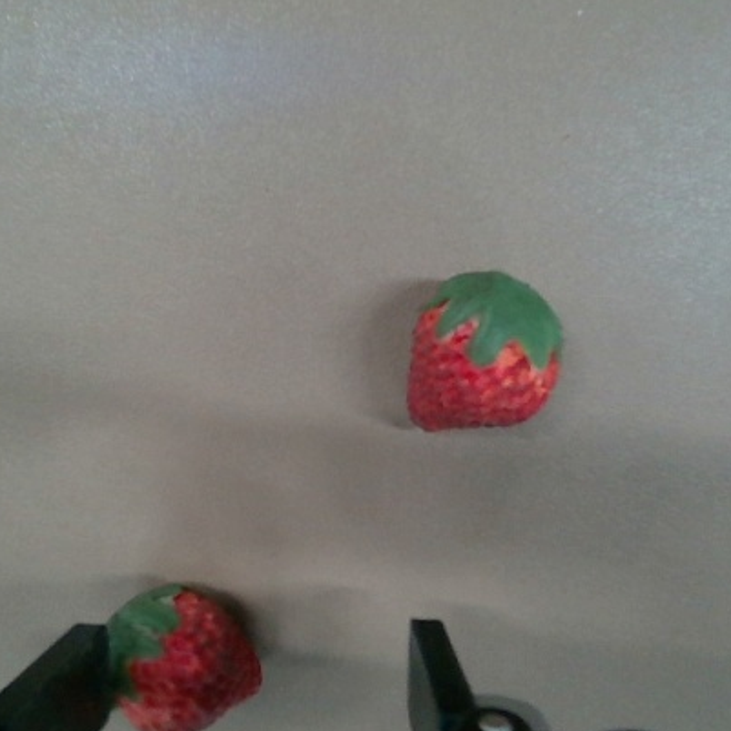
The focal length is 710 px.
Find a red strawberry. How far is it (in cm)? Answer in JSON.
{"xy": [185, 662], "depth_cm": 15.3}
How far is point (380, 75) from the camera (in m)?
0.149
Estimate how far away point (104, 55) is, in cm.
14.8
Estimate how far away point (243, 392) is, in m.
0.162
